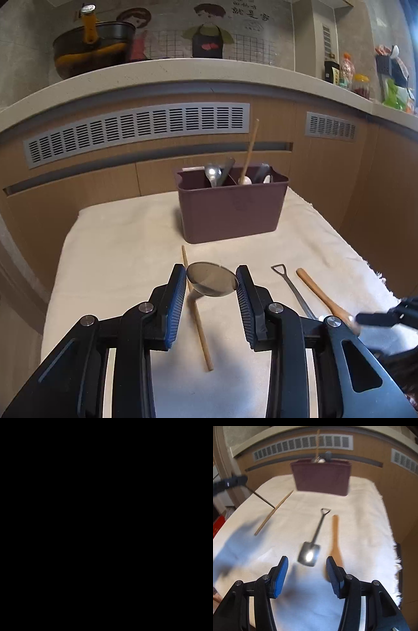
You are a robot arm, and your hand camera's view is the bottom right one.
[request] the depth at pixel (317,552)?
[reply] ~6.5 inches
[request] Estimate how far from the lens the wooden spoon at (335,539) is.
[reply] ~7.1 inches
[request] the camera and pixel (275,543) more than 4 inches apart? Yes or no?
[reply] Yes
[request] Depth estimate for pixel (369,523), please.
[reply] ~7.7 inches
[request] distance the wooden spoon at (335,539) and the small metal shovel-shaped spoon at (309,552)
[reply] ~2.1 inches
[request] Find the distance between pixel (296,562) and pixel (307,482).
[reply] ~9.5 inches
